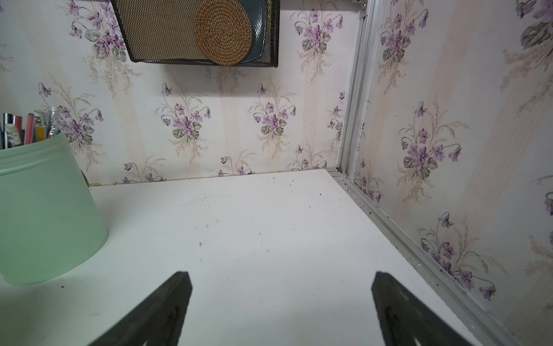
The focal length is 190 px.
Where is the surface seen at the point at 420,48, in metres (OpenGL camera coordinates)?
(0.262, 0.211, -0.356)

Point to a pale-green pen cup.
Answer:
[45, 210]

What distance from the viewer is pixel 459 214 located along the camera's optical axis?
0.305 meters

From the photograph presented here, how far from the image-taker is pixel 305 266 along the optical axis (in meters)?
0.266

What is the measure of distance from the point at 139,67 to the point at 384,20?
0.554 meters

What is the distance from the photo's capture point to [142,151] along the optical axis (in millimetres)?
483

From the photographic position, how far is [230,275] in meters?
0.251

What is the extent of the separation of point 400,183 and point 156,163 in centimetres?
58.5

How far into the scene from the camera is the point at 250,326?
0.200 m

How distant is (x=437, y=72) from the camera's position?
326mm

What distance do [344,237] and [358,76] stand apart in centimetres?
38.0

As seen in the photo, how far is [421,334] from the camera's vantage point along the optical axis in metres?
0.066

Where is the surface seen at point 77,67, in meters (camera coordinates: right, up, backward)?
(-0.422, 0.205, -0.405)

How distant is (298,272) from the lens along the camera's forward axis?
0.258 m

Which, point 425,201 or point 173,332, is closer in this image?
point 173,332

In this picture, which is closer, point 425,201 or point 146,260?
point 146,260

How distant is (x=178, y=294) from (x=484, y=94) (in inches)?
15.92

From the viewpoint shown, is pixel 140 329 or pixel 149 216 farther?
pixel 149 216
